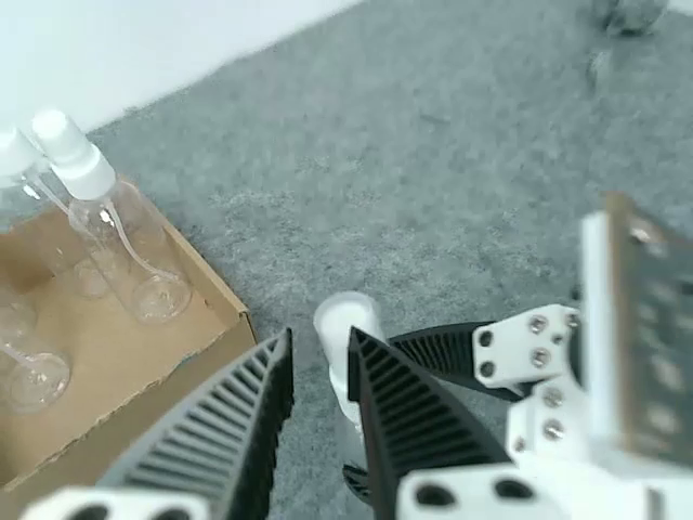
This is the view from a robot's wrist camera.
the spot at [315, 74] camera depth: 20.6 in
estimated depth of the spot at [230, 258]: 14.5 in
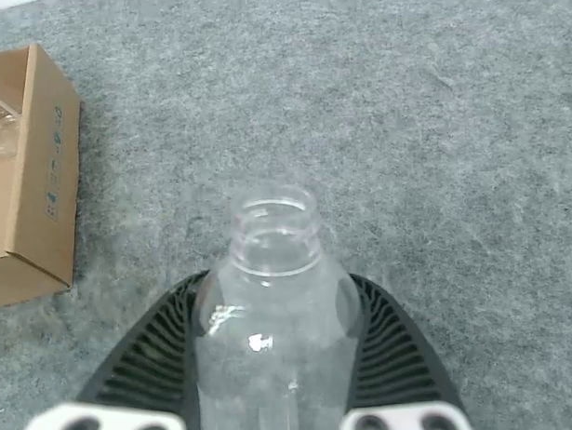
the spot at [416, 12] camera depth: 12.0 in
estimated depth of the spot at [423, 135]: 10.0 in
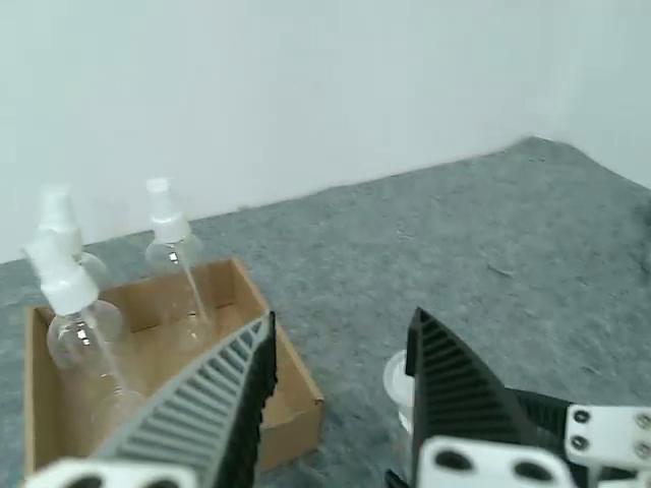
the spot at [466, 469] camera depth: 2.9 in
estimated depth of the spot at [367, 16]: 20.8 in
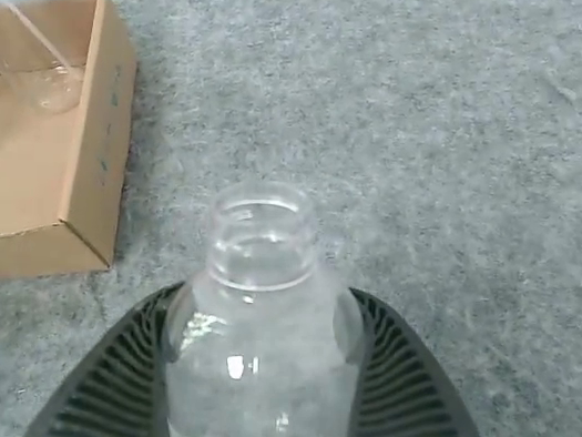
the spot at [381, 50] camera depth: 13.1 in
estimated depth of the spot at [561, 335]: 9.0 in
